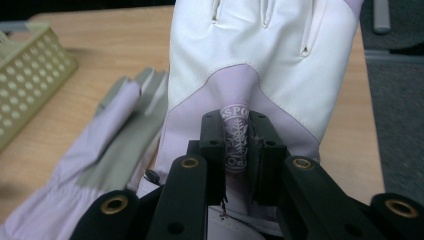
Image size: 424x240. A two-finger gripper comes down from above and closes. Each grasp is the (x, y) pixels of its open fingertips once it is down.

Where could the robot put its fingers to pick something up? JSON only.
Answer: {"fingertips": [[100, 104], [147, 119]]}

